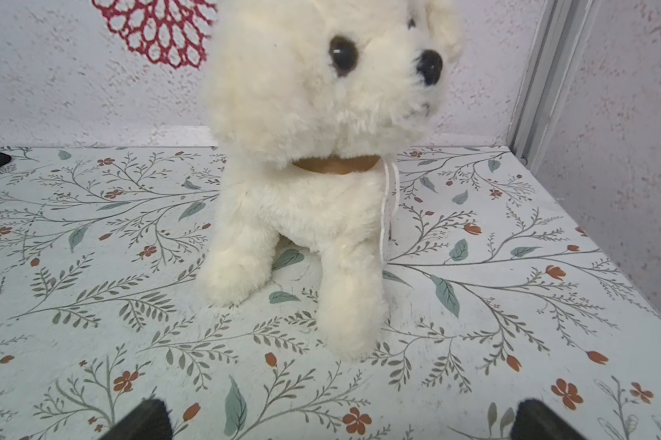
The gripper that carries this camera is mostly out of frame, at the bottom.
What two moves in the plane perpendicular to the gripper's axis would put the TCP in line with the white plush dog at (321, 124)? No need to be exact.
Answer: Shift 1 centimetre left and 5 centimetres up.
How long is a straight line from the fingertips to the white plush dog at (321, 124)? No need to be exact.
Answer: I'd put it at 11 centimetres.
